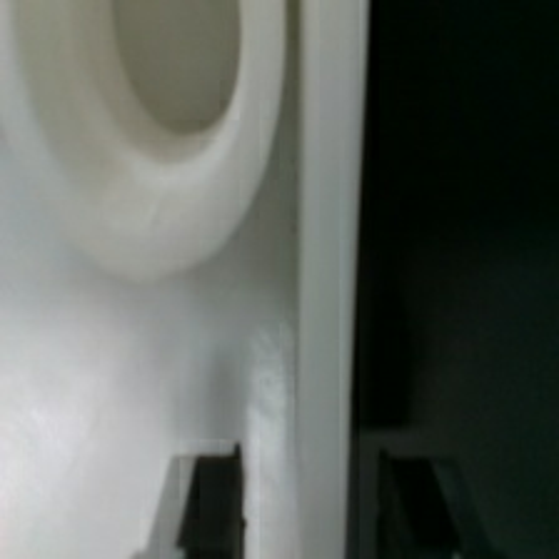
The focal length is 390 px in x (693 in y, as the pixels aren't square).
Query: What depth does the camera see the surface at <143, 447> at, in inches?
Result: Around 3.6 in
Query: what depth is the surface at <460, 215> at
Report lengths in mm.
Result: Around 80 mm
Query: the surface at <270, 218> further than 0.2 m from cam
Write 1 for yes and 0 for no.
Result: 0
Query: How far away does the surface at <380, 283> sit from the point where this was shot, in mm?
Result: Around 81 mm
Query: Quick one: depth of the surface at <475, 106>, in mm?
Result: Around 75 mm
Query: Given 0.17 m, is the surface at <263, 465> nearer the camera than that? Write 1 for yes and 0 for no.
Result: 1
